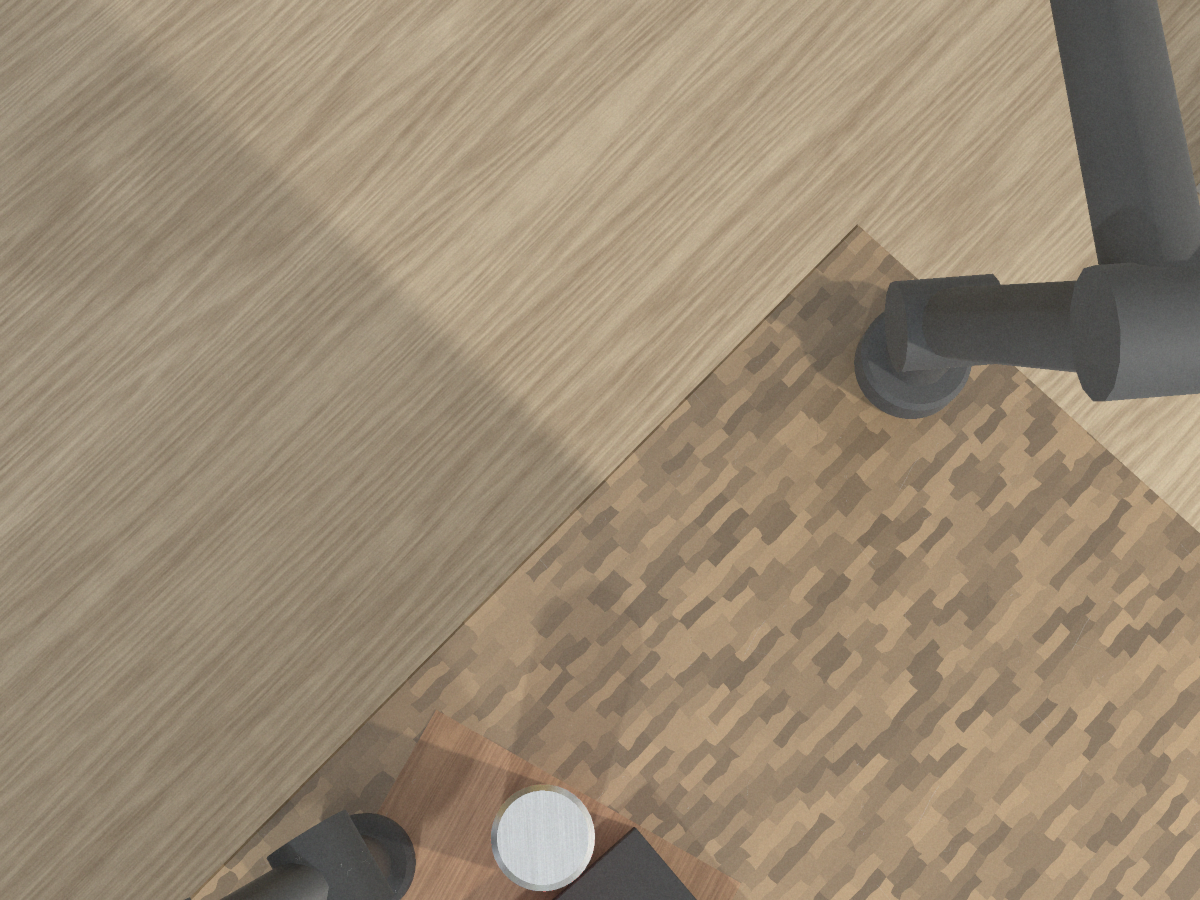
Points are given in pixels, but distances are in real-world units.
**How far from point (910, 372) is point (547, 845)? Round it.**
42 centimetres

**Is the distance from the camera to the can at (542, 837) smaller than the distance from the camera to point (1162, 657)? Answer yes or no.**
yes

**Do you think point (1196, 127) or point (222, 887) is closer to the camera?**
point (222, 887)

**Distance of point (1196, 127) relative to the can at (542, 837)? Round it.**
158 centimetres

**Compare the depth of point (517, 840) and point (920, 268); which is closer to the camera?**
point (517, 840)

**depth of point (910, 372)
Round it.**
114 centimetres

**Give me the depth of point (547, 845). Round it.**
100 centimetres

